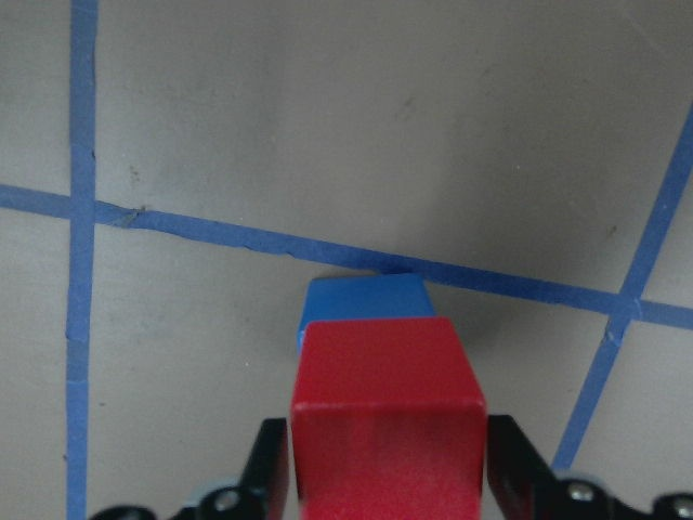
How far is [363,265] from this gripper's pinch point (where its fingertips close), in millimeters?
79

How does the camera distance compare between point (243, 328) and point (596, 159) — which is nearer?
point (596, 159)

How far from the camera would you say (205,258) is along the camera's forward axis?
21.6 centimetres

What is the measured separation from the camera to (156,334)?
228 millimetres

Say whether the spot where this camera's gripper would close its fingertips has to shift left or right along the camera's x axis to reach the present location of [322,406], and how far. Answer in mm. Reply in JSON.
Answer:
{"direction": "left", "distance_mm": 18}

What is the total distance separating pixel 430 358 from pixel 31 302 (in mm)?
183

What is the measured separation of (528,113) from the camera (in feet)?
0.65

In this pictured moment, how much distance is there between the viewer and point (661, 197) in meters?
0.21

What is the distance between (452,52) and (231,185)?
10.1cm

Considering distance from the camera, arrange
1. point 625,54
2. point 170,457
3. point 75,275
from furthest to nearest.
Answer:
1. point 170,457
2. point 75,275
3. point 625,54

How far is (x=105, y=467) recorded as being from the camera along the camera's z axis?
9.93 inches

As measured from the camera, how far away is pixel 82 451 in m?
0.25

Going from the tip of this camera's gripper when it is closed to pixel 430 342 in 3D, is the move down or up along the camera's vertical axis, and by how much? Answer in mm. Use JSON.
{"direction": "up", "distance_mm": 33}

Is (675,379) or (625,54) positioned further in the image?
(675,379)

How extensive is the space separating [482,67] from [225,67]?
0.320 feet

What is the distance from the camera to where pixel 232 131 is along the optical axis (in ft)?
0.65

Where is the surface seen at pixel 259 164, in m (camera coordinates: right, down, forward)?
(-0.036, -0.039, 0.203)

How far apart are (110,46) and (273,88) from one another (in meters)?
0.06

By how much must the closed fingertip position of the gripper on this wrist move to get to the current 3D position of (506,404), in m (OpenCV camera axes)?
(0.063, 0.011, 0.080)

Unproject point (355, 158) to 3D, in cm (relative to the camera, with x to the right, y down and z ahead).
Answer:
(0.3, -4.1, 20.2)

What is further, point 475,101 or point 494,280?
point 494,280

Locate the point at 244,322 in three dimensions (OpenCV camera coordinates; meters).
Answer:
(-0.047, 0.028, 0.226)

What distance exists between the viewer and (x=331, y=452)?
0.13 meters

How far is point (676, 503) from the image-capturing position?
10.1 cm

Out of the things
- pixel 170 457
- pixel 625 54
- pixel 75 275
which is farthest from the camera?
pixel 170 457

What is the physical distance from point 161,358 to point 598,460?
8.60 inches

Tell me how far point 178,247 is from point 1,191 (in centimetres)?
7.5
